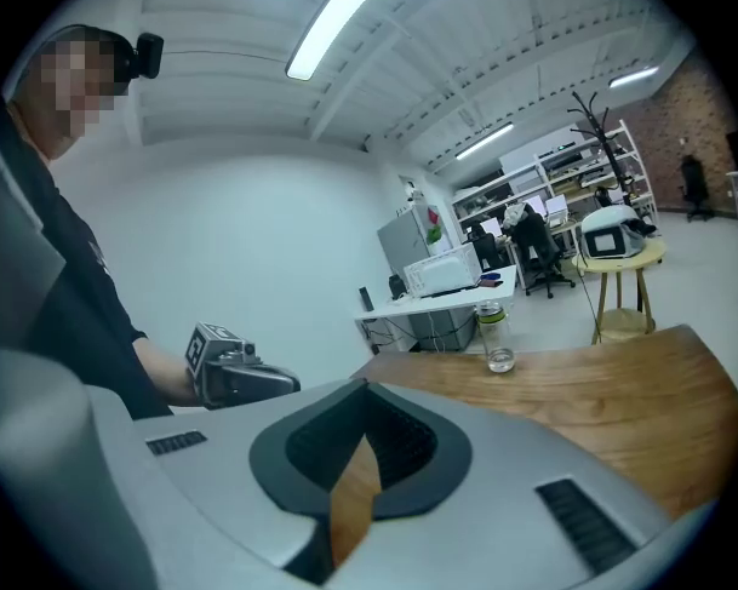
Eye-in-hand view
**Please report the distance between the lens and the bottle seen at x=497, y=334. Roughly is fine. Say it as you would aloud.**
thirty-six centimetres

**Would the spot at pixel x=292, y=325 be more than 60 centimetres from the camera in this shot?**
yes

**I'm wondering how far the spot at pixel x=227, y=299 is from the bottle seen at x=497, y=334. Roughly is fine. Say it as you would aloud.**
one hundred forty-two centimetres

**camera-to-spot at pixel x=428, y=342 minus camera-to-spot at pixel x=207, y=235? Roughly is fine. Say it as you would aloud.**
eighty-nine centimetres

